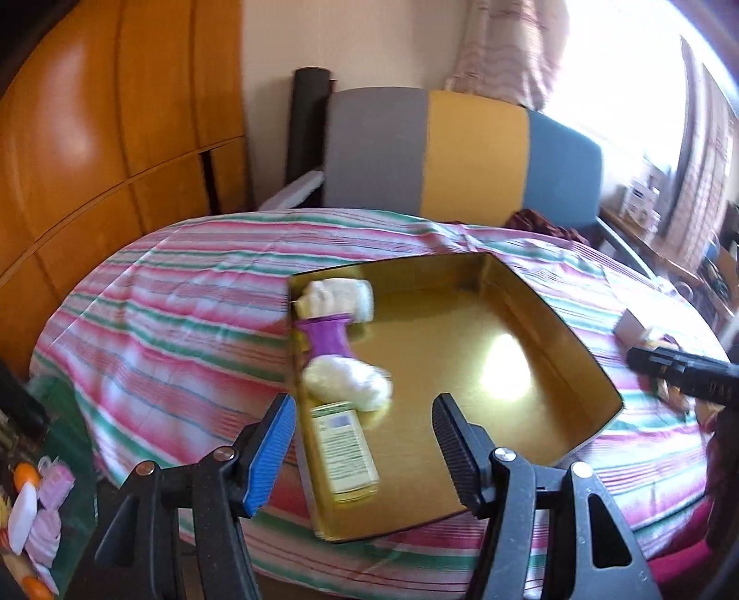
Q: Quick one: depth of the spot at 208,237? Report lengths in inches. Digits only.
A: 20.8
Q: Which is nearer in depth, the spot at 327,489 or the spot at 299,374?
A: spot at 327,489
Q: Compute the depth difference, the spot at 287,466 minus the spot at 405,518. Report lengths in inches. Digits only.
A: 1.2
